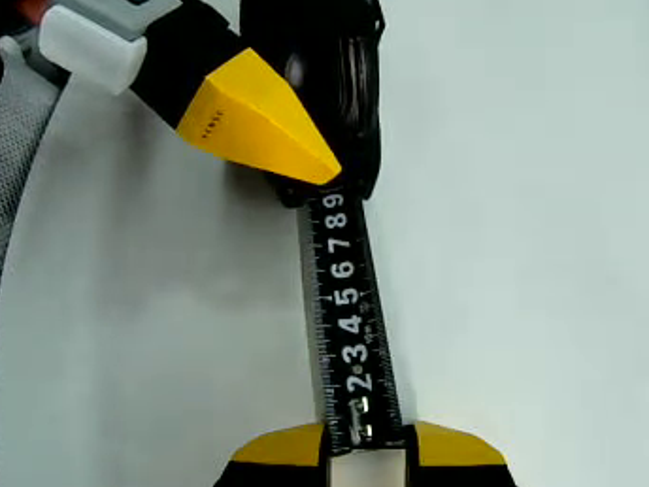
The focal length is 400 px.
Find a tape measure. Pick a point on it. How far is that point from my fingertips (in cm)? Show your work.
Where the fingertips would meet: at (378, 408), depth ≈ 12.5 cm
Tape measure: at (361, 414), depth ≈ 10.8 cm
Forward = object depth − fingertip depth = 10.8 − 12.5 = -1.7 cm
Right of the fingertips ≈ -0.6 cm
Down from the fingertips ≈ -0.6 cm
Straight-line distance = √(forward² + right² + down²) = √((-1.7)² + (-0.6)² + (-0.6)²) = 1.9 cm
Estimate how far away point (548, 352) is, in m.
0.138
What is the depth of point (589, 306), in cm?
14.5
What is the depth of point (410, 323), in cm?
14.5
